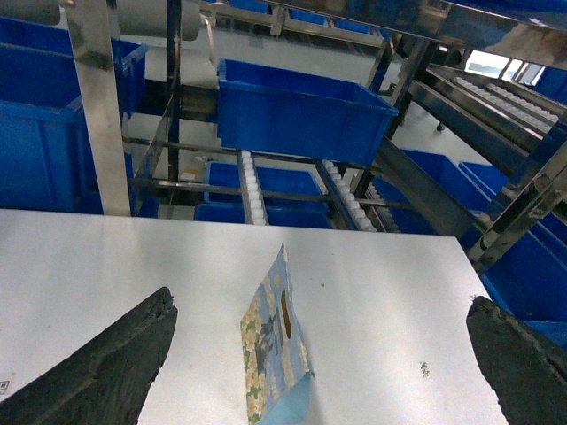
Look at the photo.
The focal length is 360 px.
[INFO] distance between the conveyor located at (252, 189) and the table located at (133, 258): 342mm
[INFO] depth at the bag located at (267, 345): 349mm
[INFO] the table located at (133, 258) distance to camera: 464mm
